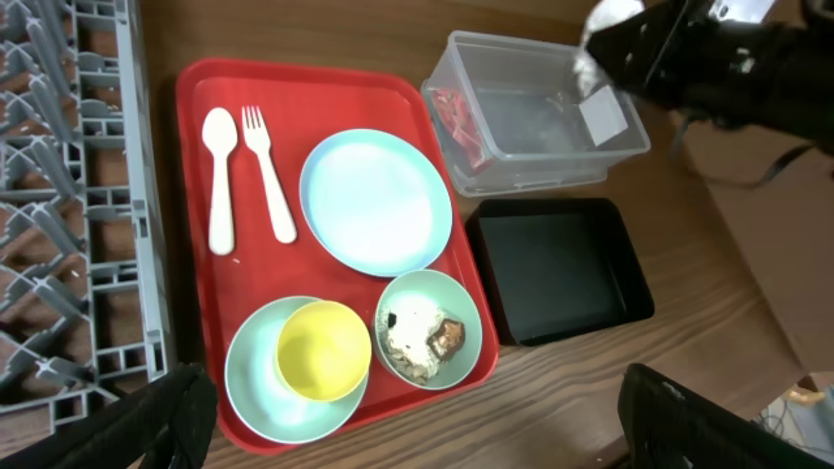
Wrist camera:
Would the gripper have to move left or right to meet the plate @ (374, 194)? Tell me briefly. Should be left.
How much farther forward along the gripper's axis is the yellow cup @ (322, 353) than the fingertips? Tell me briefly. Approximately 193 mm.
What is the remaining forward travel for the fingers to reach the bowl @ (424, 288)? Tell me briefly. 325 mm along the approach axis.
